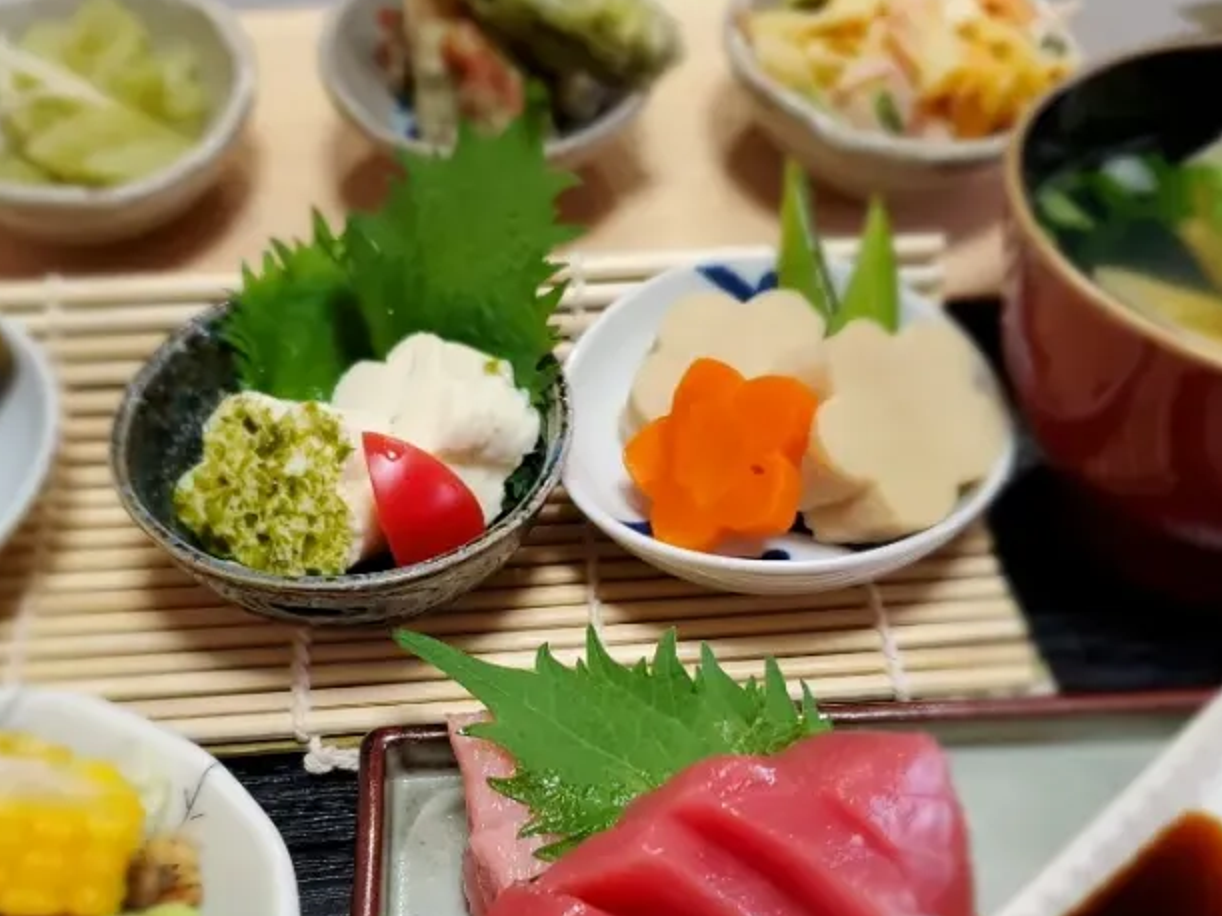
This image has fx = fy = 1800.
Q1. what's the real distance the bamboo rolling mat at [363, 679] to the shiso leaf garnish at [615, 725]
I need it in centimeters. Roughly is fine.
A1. 6

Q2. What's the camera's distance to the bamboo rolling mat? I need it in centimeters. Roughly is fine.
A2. 35

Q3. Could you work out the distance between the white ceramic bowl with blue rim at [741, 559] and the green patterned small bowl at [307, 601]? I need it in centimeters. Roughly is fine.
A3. 8

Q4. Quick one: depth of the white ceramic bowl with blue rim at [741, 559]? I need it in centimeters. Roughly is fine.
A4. 35

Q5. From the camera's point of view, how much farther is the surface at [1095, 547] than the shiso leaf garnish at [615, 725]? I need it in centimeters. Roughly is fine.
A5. 6

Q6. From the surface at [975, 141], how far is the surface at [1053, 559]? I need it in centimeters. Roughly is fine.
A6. 10

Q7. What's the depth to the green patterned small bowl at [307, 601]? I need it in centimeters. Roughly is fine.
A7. 33

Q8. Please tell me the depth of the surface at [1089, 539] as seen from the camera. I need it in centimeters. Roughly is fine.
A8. 38

